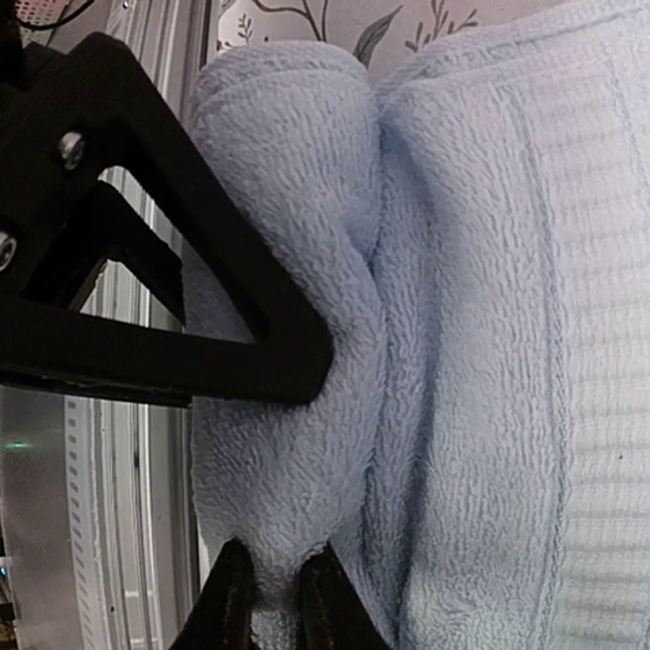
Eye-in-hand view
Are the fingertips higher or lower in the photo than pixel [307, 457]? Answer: lower
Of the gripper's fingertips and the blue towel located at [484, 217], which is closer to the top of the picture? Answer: the blue towel located at [484, 217]
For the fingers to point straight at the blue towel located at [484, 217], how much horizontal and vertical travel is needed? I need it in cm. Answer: right by 4 and up by 7
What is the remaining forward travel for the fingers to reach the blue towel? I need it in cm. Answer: 2
